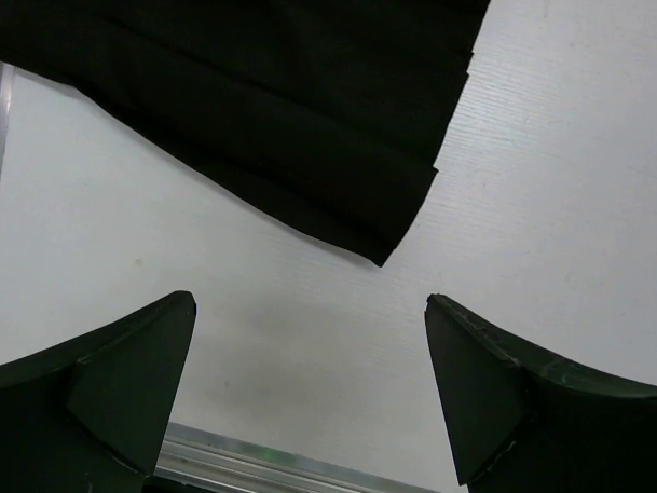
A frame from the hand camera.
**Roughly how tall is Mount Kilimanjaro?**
Mount Kilimanjaro is about 5,895 metres tall.

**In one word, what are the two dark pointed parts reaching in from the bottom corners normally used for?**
Gripping

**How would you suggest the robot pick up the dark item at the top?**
Pinch it gently near the corner that points toward the middle and lift it slowly so it doesn't slip.

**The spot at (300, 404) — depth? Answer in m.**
Around 0.34 metres.

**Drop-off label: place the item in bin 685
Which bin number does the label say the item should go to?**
Bin 685

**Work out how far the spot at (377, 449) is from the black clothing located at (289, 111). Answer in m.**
Looks like 0.27 metres.

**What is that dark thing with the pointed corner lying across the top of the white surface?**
It is a folded piece of black fabric.

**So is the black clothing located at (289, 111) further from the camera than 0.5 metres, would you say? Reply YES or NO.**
NO

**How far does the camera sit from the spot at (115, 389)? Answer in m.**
Roughly 0.09 metres.

